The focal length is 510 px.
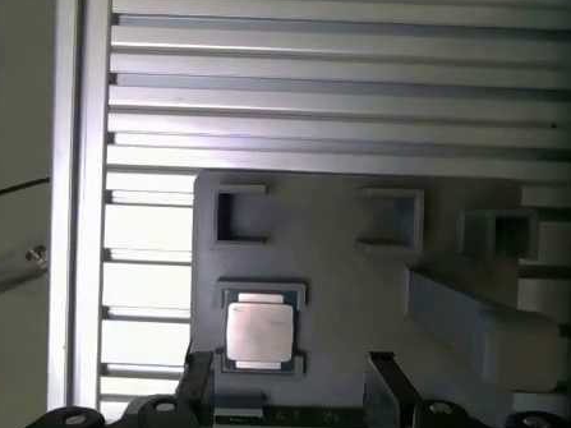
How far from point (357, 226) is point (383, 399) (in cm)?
20.9

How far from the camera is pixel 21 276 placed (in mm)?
711

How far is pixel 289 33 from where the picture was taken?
0.34 metres

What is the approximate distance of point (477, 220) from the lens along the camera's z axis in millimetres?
321

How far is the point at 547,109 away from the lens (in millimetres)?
348

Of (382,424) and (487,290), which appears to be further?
(487,290)

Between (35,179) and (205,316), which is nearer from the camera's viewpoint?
(205,316)

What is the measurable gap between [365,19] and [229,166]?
0.438ft

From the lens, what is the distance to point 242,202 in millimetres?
333

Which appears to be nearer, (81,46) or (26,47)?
(81,46)

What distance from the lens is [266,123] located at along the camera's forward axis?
1.111ft

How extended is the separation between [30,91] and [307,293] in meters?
1.05

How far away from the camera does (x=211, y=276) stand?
13.12 inches

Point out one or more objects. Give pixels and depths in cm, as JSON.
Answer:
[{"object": "cpu", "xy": [259, 331], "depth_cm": 32.2}]

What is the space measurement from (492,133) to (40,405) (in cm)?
119.8

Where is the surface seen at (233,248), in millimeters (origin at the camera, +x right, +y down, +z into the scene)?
(-35, 23, 333)

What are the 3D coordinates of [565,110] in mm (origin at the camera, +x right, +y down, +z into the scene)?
(187, -69, 349)

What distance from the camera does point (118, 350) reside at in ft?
1.11
